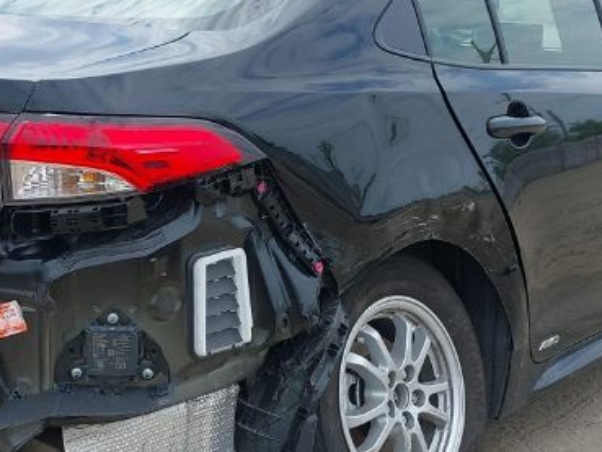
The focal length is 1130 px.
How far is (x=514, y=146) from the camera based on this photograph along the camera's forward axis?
3.28 metres

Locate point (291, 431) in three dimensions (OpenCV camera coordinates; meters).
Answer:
(-0.02, 0.49, 2.68)

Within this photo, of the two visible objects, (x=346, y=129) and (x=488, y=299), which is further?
(x=488, y=299)

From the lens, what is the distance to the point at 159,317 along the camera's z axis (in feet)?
7.81

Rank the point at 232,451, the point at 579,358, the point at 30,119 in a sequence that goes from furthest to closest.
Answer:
1. the point at 579,358
2. the point at 232,451
3. the point at 30,119

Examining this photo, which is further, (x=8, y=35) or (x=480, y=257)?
(x=480, y=257)

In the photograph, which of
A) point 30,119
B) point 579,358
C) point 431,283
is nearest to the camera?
point 30,119

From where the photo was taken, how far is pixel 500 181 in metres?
3.22

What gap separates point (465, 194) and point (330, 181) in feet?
1.82

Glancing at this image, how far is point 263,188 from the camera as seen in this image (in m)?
2.54

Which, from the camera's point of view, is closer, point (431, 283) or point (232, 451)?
point (232, 451)

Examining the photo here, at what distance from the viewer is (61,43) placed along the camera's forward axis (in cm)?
255

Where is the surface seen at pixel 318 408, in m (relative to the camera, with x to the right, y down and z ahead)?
(0.04, 0.44, 2.73)

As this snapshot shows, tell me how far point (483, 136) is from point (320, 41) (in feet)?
2.07

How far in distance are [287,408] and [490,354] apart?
0.98m

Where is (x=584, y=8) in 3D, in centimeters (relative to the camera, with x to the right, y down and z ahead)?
(97, -74, 391)

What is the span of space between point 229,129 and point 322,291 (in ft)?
1.63

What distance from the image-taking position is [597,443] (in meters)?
3.93

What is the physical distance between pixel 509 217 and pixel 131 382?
136cm

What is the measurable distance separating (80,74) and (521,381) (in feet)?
5.94

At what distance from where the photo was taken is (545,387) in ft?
12.0

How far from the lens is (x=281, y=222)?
2.59 meters

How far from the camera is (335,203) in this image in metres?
2.70
